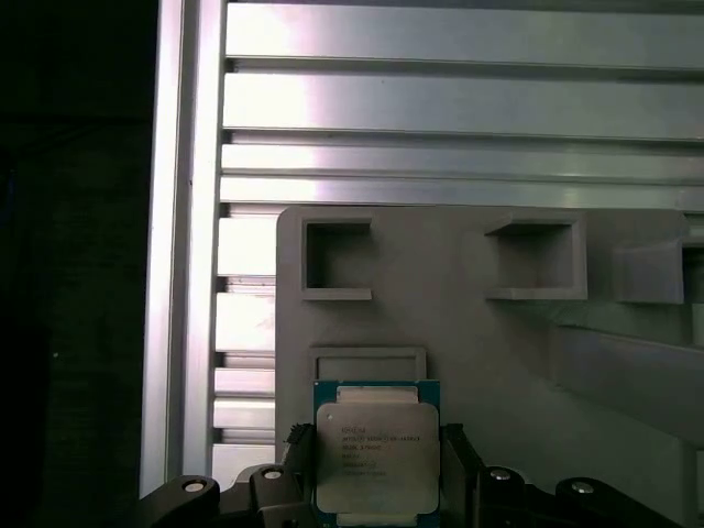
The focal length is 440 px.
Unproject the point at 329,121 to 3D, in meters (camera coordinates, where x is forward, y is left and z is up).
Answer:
(0.235, 0.012, 0.080)

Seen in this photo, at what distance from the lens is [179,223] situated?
23.3 centimetres

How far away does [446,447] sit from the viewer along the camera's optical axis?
14.0cm

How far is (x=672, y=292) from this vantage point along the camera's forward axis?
0.188 metres

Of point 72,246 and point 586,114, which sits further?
point 72,246

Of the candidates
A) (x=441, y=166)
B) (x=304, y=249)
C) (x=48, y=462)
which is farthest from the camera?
(x=48, y=462)

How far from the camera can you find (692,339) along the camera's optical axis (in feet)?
0.750

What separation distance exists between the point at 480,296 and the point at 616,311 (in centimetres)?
7.3

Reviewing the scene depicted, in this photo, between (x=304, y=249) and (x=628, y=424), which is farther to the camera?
(x=628, y=424)

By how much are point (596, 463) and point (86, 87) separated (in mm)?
1278

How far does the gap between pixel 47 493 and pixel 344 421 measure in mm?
1250

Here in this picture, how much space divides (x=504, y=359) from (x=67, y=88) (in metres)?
1.253

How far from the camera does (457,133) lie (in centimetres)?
23.5

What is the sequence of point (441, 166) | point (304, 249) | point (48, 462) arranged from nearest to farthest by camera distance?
1. point (304, 249)
2. point (441, 166)
3. point (48, 462)

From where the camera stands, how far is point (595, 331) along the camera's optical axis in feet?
0.634

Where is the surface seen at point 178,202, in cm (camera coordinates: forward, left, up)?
(23.3, 9.2, 3.6)

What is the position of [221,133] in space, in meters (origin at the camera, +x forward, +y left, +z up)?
(0.236, 0.070, 0.074)

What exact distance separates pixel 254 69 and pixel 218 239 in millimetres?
96

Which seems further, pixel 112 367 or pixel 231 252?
pixel 112 367

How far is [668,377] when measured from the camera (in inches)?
5.65

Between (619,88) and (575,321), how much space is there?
0.428 ft

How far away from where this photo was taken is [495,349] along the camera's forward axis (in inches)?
8.82

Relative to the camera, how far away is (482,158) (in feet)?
0.772
